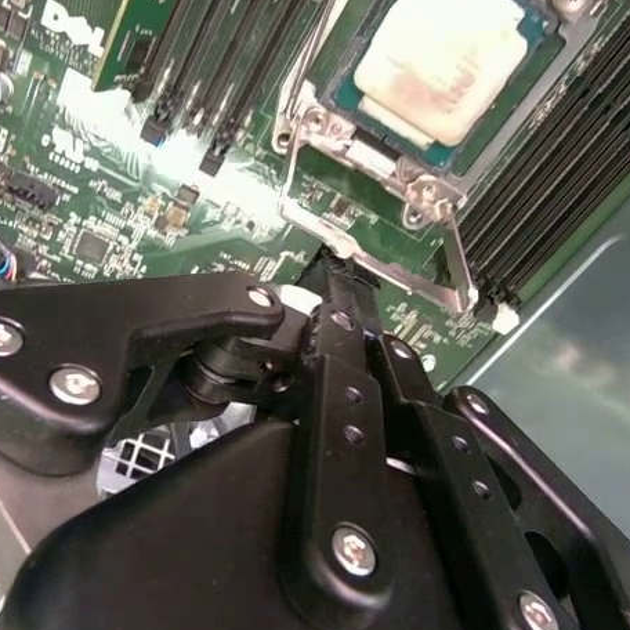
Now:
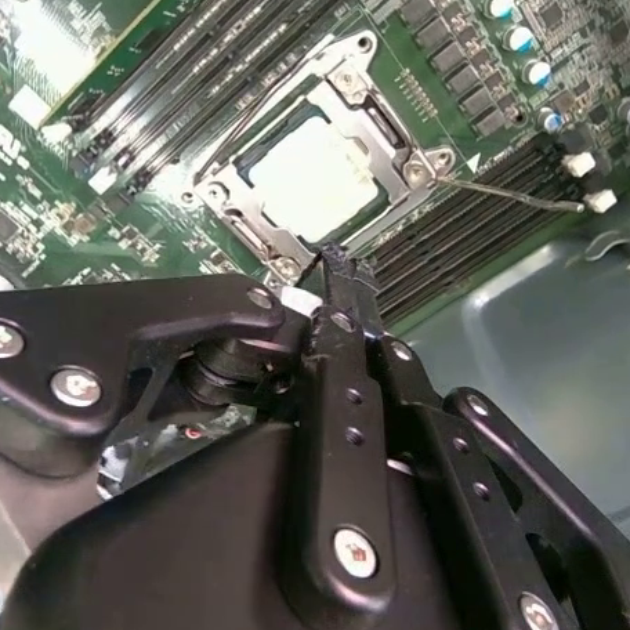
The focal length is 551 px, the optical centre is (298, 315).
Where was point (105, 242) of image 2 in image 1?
[206, 229]
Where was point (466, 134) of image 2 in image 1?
out of view
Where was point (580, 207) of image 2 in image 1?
out of view
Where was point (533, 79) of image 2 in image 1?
out of view
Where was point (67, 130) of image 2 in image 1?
[125, 97]
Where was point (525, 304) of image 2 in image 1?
out of view
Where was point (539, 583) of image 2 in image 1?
on the gripper
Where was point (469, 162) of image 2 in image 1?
out of view
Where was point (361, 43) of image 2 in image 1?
out of view
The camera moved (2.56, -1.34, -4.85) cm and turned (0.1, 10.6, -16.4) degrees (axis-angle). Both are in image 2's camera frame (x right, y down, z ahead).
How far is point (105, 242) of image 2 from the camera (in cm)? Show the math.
In image 1: (206, 229)
Lens distortion: small
With the camera's turn undone = (206, 229) rotated by (-0.1, -10.6, 16.4) degrees = (128, 188)
Disparity in y = 188 − 242 = -54 px
Pixels from centre = 188 − 315 = -127 px
Depth = (focal length × move down − pixels from centre × move ahead) / disparity = (551 × (-1.34) − (-127) × (-4.85)) / (-54) = (-738.34 − 615.95) / (-54) = -1354.29 / (-54) = 25.1 cm
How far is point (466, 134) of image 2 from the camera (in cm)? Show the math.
In image 1: out of view, so can't triangulate
Estimated depth ≈ 22.1 cm
